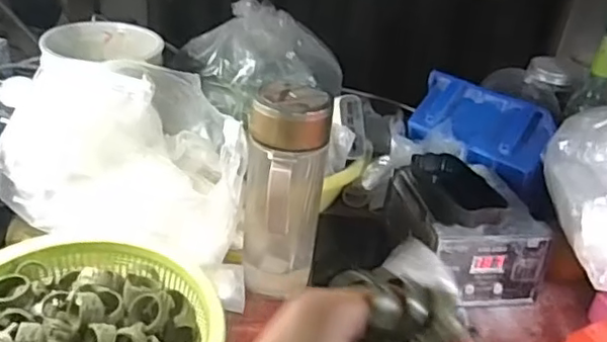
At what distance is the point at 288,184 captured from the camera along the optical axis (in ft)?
1.637

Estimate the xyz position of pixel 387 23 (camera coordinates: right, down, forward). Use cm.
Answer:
(18.4, -32.0, 135.4)

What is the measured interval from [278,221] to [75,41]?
0.312m

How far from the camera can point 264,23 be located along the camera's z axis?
2.278 feet

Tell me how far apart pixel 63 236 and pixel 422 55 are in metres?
1.026

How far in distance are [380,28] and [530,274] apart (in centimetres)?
88.0

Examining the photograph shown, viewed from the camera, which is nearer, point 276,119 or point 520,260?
point 276,119

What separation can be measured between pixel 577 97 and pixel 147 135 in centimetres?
46.7

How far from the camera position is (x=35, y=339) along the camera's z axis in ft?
1.305

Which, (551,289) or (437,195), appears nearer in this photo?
(437,195)

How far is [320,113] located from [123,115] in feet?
0.527

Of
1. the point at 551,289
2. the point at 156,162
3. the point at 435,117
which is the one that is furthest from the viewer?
the point at 435,117

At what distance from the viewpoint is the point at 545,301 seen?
2.022 ft

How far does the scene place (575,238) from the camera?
0.531 meters

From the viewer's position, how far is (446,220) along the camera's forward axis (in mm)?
552

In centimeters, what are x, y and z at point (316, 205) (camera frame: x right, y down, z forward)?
(1.1, 3.1, 54.8)

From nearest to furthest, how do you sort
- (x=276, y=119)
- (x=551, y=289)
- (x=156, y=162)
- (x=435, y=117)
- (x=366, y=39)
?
(x=276, y=119) → (x=156, y=162) → (x=551, y=289) → (x=435, y=117) → (x=366, y=39)

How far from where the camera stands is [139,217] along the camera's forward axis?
0.538 meters

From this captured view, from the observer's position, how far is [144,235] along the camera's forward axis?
537 millimetres

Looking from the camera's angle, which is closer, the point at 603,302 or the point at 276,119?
the point at 276,119

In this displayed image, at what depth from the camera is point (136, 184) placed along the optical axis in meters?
0.544

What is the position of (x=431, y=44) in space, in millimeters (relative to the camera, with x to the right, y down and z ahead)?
(281, -279, 1368)
